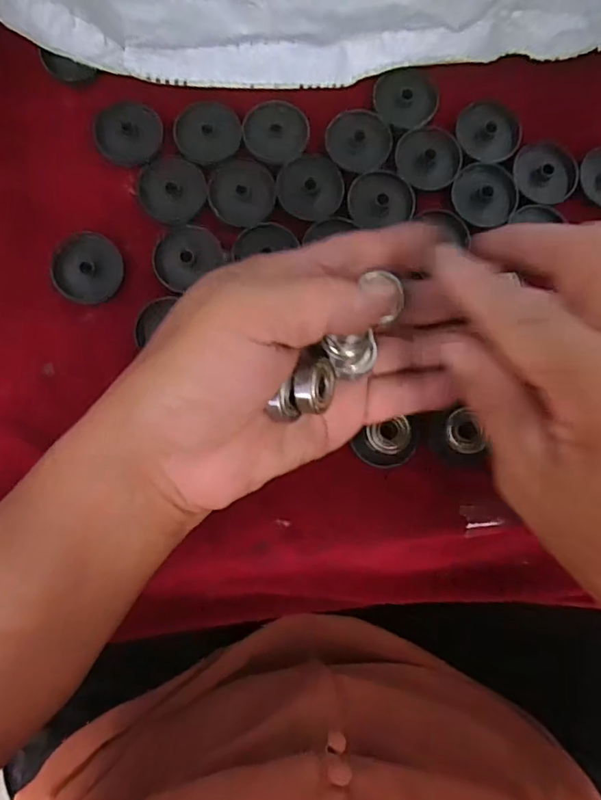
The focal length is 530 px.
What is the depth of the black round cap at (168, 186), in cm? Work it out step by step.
Edge pixels: (137, 190), (207, 190)
Real size ≈ 3.4 cm
Size in pixels = 207 - 137 = 70 px
Depth = focal length · real size / size in pixels = 530 · 3.4 / 70 = 25.7 cm
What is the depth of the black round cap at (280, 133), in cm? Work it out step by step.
Edge pixels: (242, 133), (309, 133)
Real size ≈ 3.3 cm
Size in pixels = 309 - 242 = 67 px
Depth = focal length · real size / size in pixels = 530 · 3.3 / 67 = 26.1 cm
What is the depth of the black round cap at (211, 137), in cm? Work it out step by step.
Edge pixels: (173, 134), (241, 134)
Real size ≈ 3.4 cm
Size in pixels = 241 - 173 = 68 px
Depth = focal length · real size / size in pixels = 530 · 3.4 / 68 = 26.5 cm
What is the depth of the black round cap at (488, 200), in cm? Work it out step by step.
Edge pixels: (450, 196), (518, 196)
Real size ≈ 3.4 cm
Size in pixels = 518 - 450 = 68 px
Depth = focal length · real size / size in pixels = 530 · 3.4 / 68 = 26.5 cm
